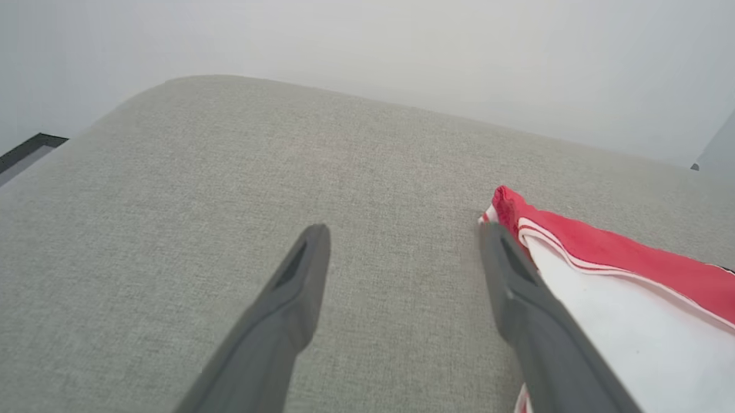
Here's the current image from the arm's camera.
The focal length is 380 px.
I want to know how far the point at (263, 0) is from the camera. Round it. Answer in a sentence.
Relative to the camera, the point at (263, 0) sits at a depth of 63 cm.
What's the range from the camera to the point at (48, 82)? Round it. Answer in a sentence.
The camera is separated from the point at (48, 82) by 84 cm.
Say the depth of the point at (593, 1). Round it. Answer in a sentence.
Along the camera's viewing axis, the point at (593, 1) is 52 cm out.
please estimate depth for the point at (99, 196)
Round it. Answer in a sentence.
From where the picture was taken, the point at (99, 196) is about 30 cm away.
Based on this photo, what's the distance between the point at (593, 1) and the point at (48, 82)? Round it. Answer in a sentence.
The direct distance between the point at (593, 1) and the point at (48, 82) works out to 109 cm.
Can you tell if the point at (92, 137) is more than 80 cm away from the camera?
No.
